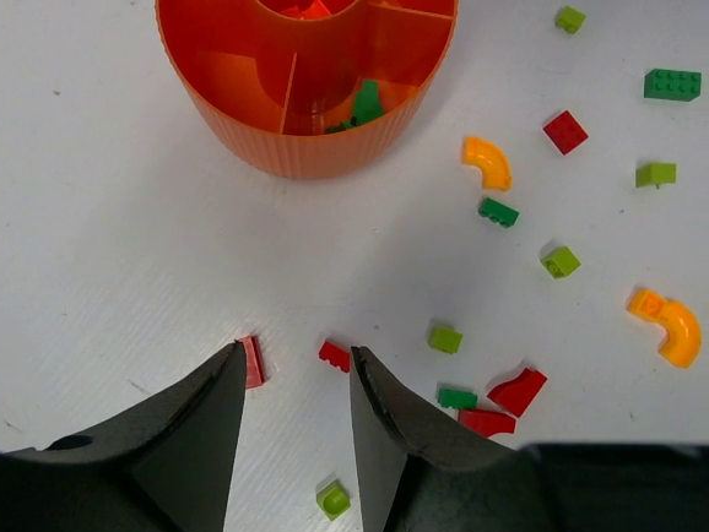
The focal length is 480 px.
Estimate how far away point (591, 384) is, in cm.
31.6
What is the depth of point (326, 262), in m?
0.320
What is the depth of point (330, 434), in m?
0.314
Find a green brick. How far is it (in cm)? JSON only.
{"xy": [494, 211], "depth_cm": 31.6}
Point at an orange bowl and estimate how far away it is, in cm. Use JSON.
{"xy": [271, 70], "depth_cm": 26.0}
